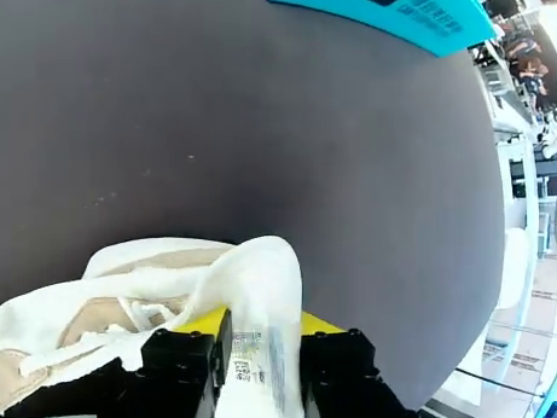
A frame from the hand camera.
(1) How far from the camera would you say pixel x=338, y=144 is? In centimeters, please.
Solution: Approximately 20.9cm
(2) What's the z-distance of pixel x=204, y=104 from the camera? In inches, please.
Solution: Approximately 6.2in
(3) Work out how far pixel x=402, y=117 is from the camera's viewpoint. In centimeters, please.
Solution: Approximately 25.7cm
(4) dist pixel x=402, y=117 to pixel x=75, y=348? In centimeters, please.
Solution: Approximately 35.7cm
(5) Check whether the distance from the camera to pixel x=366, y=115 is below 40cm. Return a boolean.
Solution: True
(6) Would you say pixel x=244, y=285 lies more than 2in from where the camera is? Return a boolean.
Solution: True
